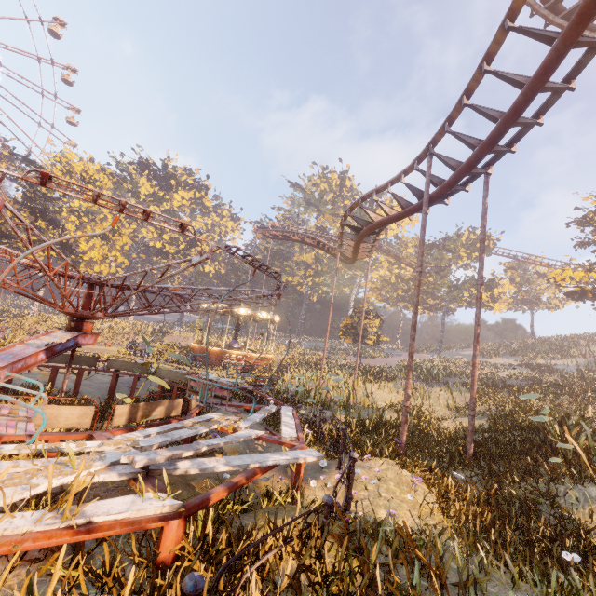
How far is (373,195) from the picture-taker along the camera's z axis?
12562 millimetres

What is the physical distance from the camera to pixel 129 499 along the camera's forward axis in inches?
121

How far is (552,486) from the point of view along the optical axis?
20.8ft

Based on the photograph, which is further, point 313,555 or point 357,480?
point 357,480

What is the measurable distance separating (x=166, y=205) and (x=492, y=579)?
5602 centimetres

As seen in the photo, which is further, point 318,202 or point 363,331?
point 318,202

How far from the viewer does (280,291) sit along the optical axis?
696 cm

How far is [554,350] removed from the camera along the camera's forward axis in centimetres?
4019

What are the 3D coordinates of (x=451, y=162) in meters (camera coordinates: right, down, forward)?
(4.94, -4.37, 9.62)

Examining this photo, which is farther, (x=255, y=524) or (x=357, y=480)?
(x=357, y=480)

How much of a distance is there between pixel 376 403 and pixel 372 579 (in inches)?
543

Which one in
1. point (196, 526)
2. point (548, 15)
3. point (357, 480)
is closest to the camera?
point (196, 526)

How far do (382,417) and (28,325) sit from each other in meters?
34.5

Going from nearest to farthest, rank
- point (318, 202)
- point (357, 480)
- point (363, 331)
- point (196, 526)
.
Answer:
point (196, 526)
point (357, 480)
point (363, 331)
point (318, 202)

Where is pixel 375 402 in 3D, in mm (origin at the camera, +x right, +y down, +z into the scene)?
(4371, 5889, 16750)

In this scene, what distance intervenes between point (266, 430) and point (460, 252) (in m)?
44.1

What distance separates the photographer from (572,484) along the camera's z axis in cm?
621

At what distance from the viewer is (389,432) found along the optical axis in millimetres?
11648

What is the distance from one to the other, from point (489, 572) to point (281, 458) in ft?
9.41

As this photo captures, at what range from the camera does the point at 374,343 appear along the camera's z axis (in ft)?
120

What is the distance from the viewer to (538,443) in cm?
790

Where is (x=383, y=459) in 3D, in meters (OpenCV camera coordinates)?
(2.21, 4.20, 7.75)

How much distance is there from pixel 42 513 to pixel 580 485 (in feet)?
29.6
